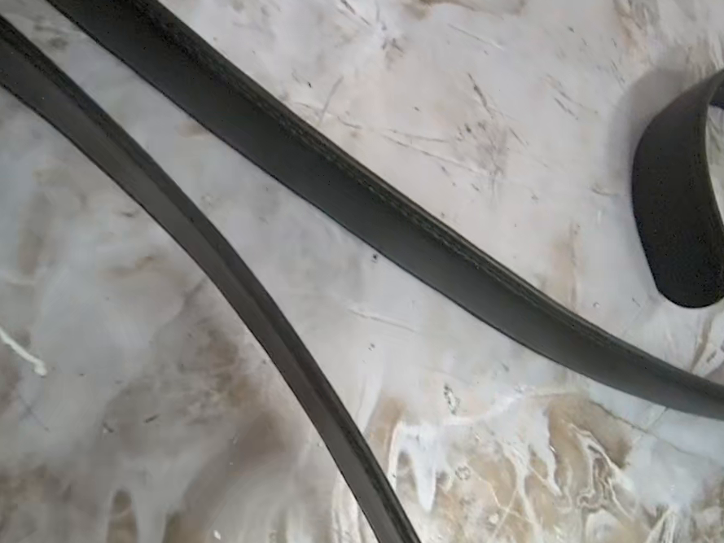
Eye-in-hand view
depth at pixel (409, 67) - 24 cm
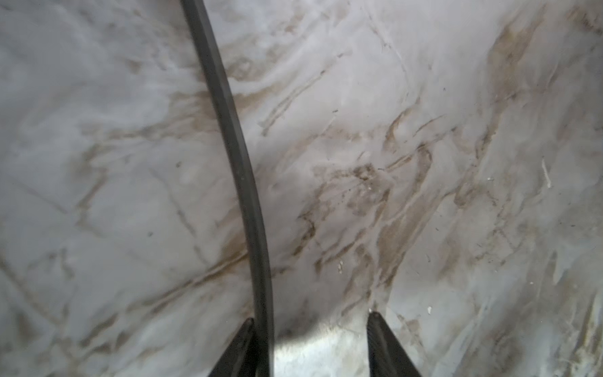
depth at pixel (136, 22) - 9 cm
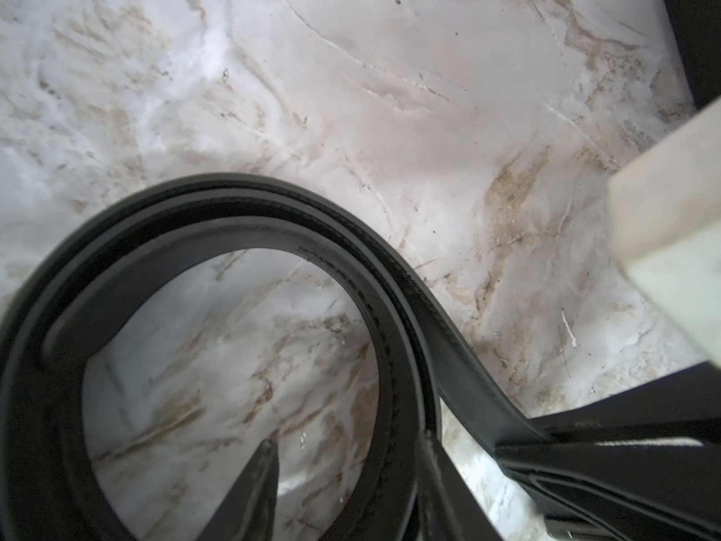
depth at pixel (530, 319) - 16 cm
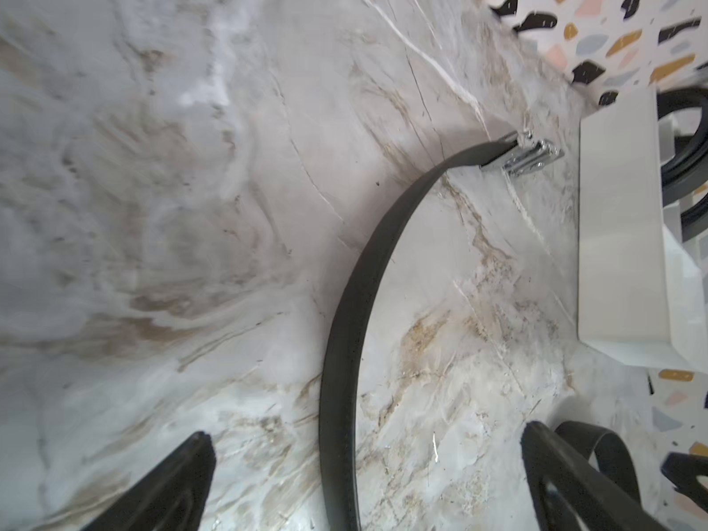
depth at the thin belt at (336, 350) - 16 cm
